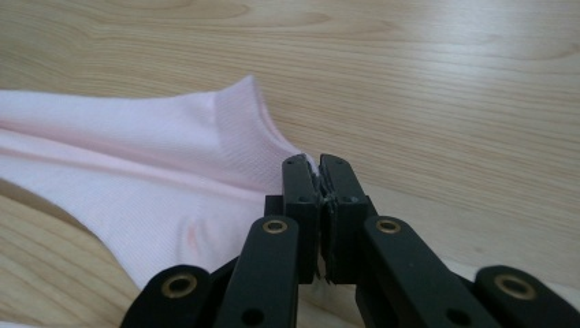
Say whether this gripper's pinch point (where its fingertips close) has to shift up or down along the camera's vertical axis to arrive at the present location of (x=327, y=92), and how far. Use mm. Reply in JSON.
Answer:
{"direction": "up", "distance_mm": 40}

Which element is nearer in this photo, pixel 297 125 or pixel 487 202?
pixel 487 202

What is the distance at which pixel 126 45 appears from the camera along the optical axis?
179 millimetres

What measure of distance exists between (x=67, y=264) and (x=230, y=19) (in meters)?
0.149

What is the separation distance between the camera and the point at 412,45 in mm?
147

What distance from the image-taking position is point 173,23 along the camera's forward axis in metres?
0.183

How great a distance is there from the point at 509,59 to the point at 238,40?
135mm

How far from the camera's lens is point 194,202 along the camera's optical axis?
10.0cm

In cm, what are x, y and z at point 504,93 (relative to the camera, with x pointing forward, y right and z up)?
(12.6, 9.2, 3.0)

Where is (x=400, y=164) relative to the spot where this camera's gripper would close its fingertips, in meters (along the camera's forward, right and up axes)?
(0.004, 0.034, 0.006)

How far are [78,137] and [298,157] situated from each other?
10.0 centimetres

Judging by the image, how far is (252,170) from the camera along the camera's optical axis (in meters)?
0.100

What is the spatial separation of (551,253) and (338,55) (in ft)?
0.383

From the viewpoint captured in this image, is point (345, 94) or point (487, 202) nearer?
point (487, 202)

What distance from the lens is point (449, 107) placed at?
0.415 feet

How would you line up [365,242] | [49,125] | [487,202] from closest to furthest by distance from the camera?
[365,242] → [487,202] → [49,125]

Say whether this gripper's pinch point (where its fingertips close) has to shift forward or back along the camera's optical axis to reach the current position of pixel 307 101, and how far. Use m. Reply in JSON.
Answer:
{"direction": "forward", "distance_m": 0.026}

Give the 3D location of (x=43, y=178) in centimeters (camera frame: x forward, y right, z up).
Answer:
(13.4, -11.2, -0.7)

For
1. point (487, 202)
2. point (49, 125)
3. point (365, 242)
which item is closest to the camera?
point (365, 242)

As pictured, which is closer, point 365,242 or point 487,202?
point 365,242

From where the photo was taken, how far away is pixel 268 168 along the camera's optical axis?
9.9 cm

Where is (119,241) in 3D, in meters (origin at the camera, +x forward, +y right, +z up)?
(0.106, -0.061, -0.028)

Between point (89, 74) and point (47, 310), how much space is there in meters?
0.125

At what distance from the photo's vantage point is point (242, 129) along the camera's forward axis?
106mm

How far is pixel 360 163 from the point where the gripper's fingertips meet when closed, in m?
0.022

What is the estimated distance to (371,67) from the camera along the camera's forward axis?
5.65 inches

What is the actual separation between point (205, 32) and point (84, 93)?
0.248ft
